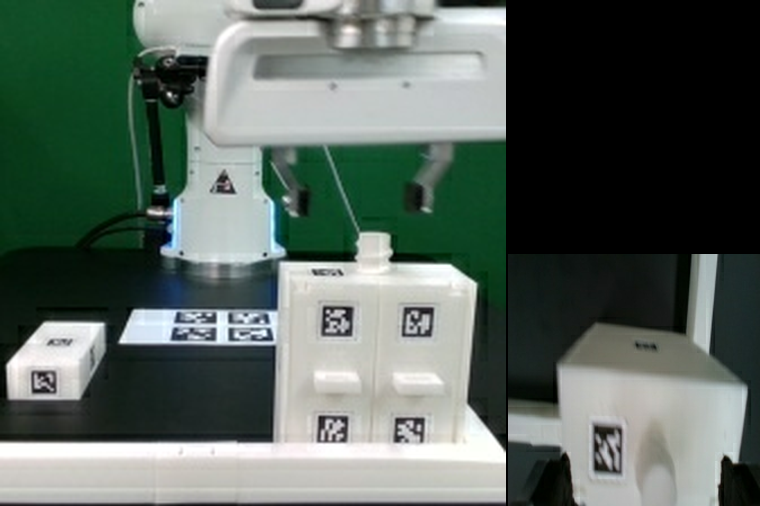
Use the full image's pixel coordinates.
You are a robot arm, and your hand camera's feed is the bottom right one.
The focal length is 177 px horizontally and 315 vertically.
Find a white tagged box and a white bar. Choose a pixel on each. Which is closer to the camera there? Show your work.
White tagged box: at (643, 389), depth ≈ 11.1 cm
White bar: at (705, 305), depth ≈ 20.5 cm
Depths: 11.1 < 20.5
Closer: white tagged box
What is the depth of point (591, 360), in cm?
11.9
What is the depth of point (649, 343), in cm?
17.6
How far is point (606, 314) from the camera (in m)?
0.236
